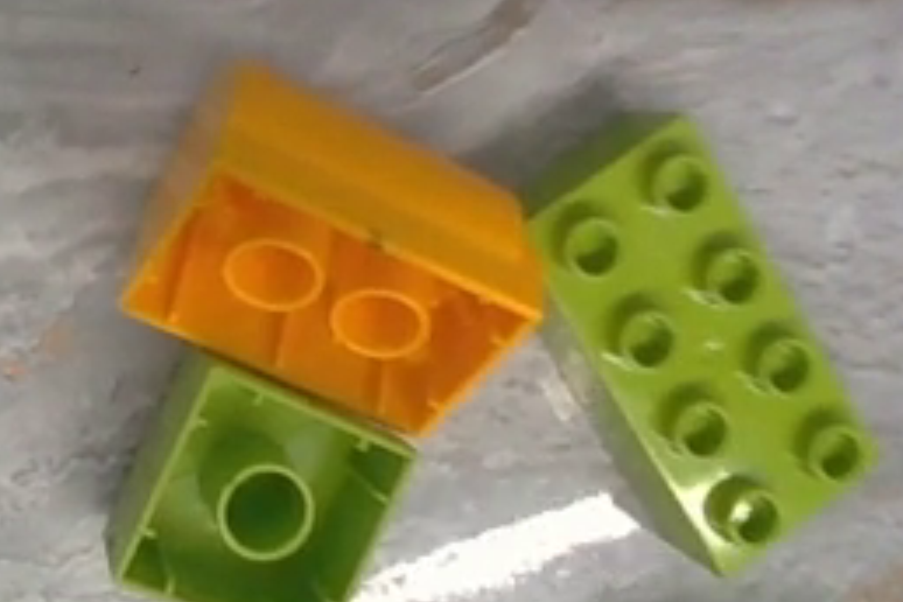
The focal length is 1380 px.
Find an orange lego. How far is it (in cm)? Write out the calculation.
Location: (313, 246)
Opposite edges: (285, 378), (404, 140)
Apparent size = √((404 - 285)² + (378 - 140)²) = 266 px
Real size ≈ 3.6 cm
Distance = focal length · real size / apparent size = 1380 · 3.6 / 266 = 18.7 cm
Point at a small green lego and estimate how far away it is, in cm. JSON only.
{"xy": [253, 509], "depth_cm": 19.0}
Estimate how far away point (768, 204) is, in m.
0.223
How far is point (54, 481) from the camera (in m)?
0.199
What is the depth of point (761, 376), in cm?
19.9
